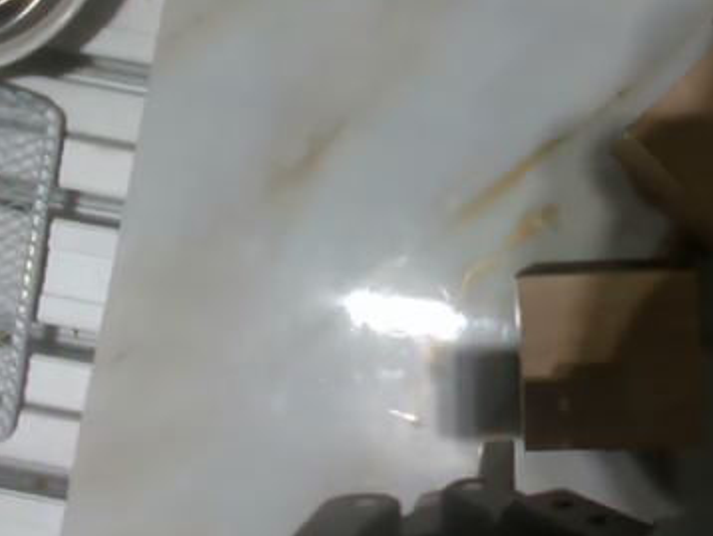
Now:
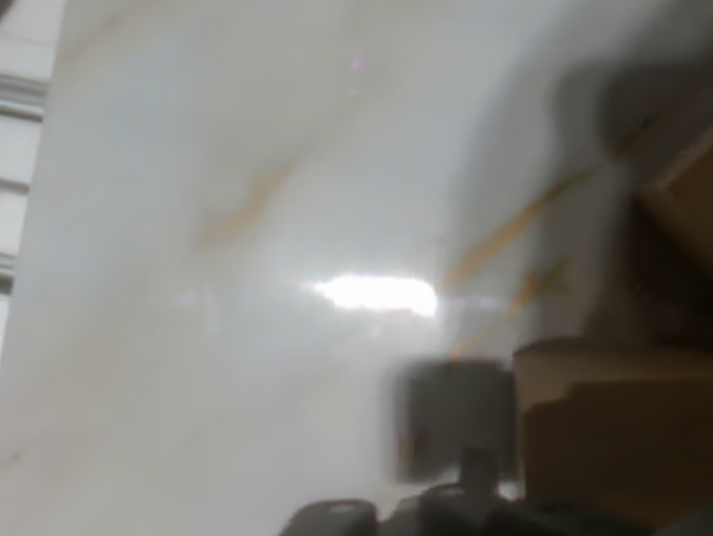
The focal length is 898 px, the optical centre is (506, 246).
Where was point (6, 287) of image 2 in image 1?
[116, 226]
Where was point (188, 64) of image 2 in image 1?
[258, 50]
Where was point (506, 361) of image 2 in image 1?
[508, 282]
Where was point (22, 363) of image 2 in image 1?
[128, 284]
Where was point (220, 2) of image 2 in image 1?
[283, 2]
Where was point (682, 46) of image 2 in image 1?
[647, 32]
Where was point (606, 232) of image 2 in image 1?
[587, 179]
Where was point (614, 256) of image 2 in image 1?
[594, 199]
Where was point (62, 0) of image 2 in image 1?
[162, 2]
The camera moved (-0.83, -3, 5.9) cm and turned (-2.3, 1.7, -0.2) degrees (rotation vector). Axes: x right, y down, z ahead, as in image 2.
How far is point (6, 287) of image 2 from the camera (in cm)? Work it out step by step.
Match in image 1: (116, 226)
Lens distortion: small
Corrected for the turn = (116, 226) rotated by (2.3, -1.7, 0.2) degrees = (83, 188)
Disparity in y = 188 − 287 = -99 px
Pixels from centre = 188 − 246 = -58 px
Depth = (focal length × move down − pixels from centre × move ahead) ÷ disparity = (898 × (-3) − (-58) × 5.9) ÷ (-99) = (-2694 − (-342.2)) ÷ (-99) = -2351.8 ÷ (-99) = 23.8 cm
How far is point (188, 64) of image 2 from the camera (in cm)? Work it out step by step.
Match in image 1: (258, 50)
Lens distortion: small
Corrected for the turn = (258, 50) rotated by (2.3, -1.7, 0.2) degrees = (227, 9)
Disparity in y = 9 − 64 = -55 px
Pixels from centre = 9 − 246 = -237 px
Depth = (focal length × move down − pixels from centre × move ahead) ÷ disparity = (898 × (-3) − (-237) × 5.9) ÷ (-55) = (-2694 − (-1398.3)) ÷ (-55) = -1295.7 ÷ (-55) = 23.6 cm
